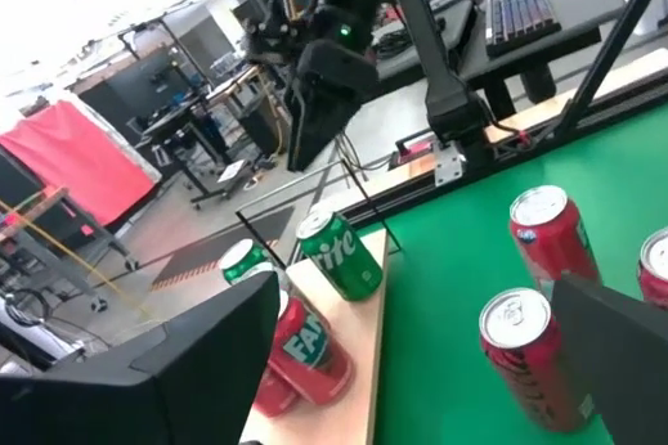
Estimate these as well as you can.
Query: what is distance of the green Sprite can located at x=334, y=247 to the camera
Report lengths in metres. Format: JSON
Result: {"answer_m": 0.494}
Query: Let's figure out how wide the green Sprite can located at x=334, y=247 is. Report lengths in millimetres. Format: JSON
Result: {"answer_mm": 59}
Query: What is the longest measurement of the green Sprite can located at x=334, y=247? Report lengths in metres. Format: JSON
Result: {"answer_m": 0.129}
